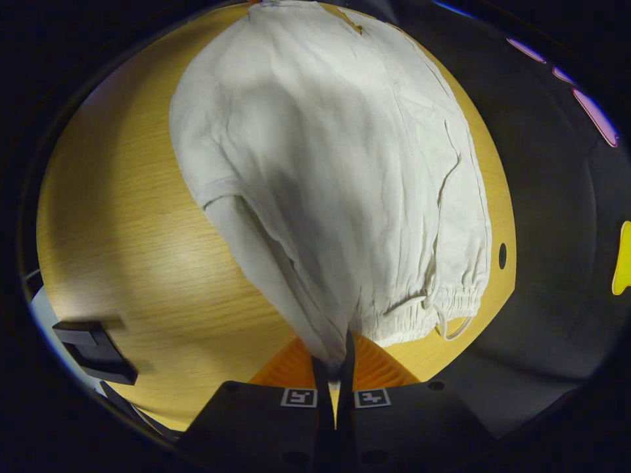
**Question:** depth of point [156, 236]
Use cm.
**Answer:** About 10.5 centimeters

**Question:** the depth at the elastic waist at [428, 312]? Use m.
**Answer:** About 0.160 meters

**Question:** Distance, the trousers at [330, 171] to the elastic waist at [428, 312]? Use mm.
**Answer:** About 160 millimeters

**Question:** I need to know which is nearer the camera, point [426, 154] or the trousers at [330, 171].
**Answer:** The trousers at [330, 171]

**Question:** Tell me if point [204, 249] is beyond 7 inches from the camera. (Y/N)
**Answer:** N

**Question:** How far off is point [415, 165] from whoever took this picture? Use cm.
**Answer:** About 16.1 centimeters

